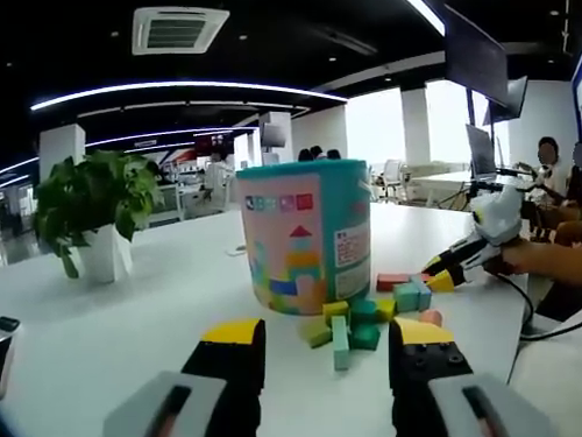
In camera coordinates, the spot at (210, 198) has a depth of 117.9 inches.
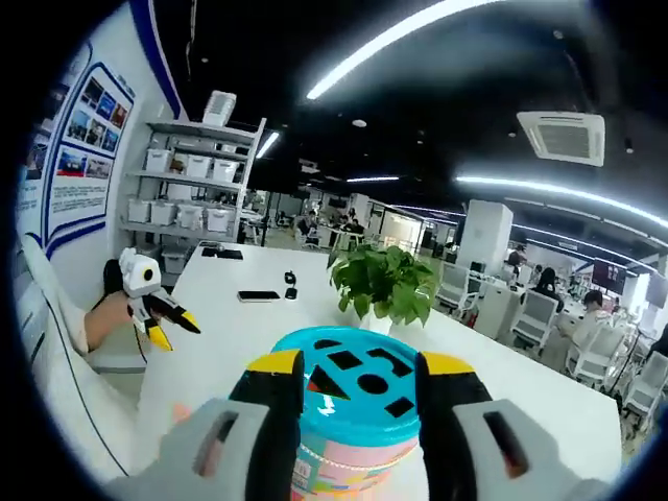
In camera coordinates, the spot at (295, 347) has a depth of 9.5 inches.
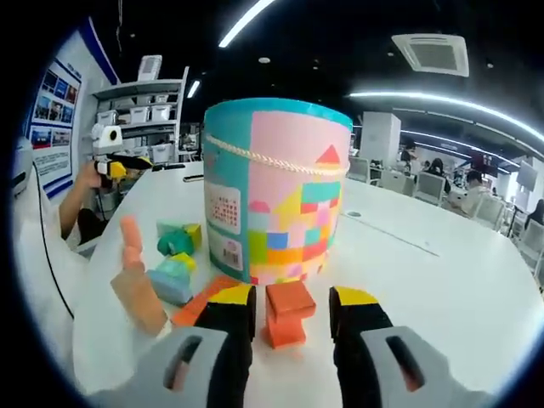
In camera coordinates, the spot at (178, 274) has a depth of 6.3 inches.
